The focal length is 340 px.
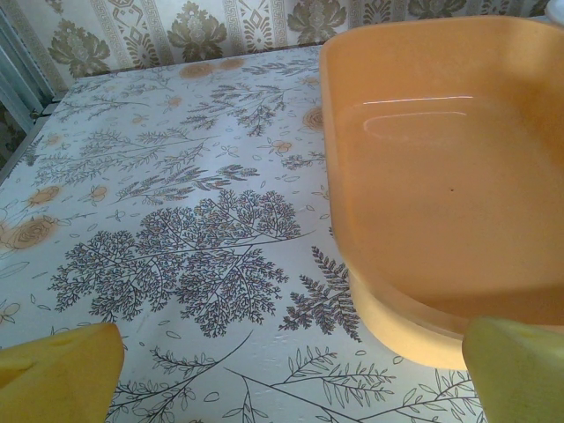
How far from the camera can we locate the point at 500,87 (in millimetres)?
268

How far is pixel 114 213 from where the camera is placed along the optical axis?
244 mm

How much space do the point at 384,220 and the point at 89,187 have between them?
0.731 ft

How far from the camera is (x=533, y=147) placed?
23.7cm

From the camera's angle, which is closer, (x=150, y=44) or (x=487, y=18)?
(x=487, y=18)

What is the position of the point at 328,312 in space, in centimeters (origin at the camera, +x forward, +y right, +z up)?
(17.8, 2.2, -5.2)

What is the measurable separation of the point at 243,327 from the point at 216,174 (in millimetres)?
126

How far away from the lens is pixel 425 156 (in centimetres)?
24.7

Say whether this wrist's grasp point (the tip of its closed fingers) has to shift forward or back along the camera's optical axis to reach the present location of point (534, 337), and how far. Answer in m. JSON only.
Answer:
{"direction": "back", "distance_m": 0.017}

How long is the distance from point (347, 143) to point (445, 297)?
0.136 meters

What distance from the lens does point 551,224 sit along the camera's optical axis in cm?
19.6

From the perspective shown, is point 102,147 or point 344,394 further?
point 102,147

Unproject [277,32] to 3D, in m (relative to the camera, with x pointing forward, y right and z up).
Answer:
(0.405, -0.009, 0.213)

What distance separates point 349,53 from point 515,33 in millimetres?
119

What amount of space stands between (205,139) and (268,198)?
0.314ft

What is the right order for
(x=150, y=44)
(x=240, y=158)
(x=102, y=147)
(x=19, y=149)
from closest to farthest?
1. (x=240, y=158)
2. (x=102, y=147)
3. (x=19, y=149)
4. (x=150, y=44)

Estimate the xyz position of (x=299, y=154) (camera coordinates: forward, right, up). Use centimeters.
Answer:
(26.7, 1.1, 4.5)

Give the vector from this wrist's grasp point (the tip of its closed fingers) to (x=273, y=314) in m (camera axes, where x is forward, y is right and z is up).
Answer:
(0.086, -0.008, -0.019)

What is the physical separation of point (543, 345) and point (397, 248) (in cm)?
12.5

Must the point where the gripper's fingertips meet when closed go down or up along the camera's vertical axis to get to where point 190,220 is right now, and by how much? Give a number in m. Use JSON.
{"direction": "up", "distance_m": 0.028}

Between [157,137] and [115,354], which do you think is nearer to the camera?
[115,354]

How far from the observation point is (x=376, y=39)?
26.0 centimetres

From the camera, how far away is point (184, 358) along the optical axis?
0.168m

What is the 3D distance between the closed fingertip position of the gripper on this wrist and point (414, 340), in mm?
58

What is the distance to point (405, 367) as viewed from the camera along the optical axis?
0.512ft

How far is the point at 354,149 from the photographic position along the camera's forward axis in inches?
10.24

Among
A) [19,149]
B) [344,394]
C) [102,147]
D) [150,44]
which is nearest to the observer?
[344,394]
